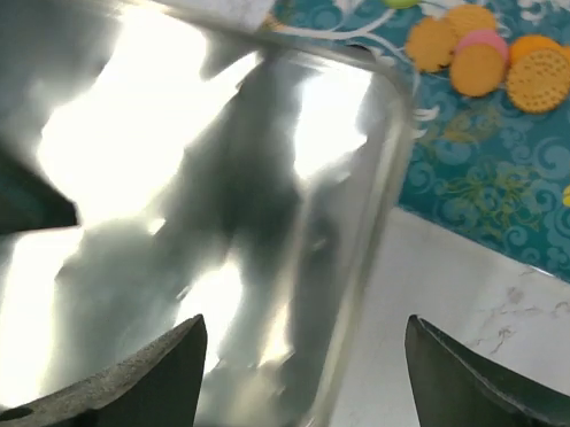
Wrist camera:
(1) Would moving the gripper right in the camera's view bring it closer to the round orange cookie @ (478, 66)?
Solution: yes
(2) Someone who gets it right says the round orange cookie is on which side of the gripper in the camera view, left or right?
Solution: right
